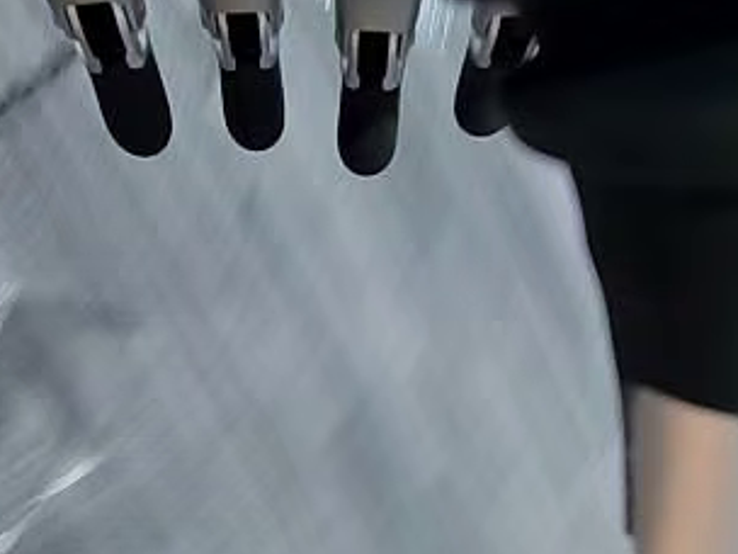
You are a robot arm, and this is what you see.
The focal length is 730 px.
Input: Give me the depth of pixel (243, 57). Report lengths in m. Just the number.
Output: 0.175
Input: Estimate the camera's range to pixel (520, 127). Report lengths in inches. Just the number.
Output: 3.2
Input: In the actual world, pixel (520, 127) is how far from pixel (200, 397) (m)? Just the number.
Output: 0.602
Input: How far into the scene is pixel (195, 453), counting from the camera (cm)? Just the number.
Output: 63.4
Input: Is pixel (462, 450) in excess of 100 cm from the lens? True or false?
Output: false
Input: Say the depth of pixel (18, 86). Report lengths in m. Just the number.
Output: 0.610
